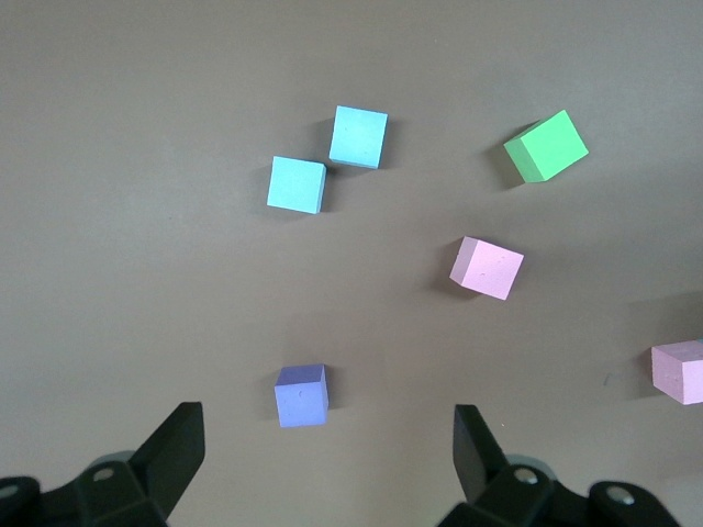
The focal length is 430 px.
Depth reading at the light blue cube seen at column 301, row 384 (centimeters)?
54.8
Would the gripper have to move left or right to meet the pink block seen at column 487, row 268?
right
Which way should the end effector shift to line up with the light blue block seen at column 359, row 129, left or right?
right
to reach the light blue cube seen at column 301, row 384 do the jaws go right? (Y/N)
N
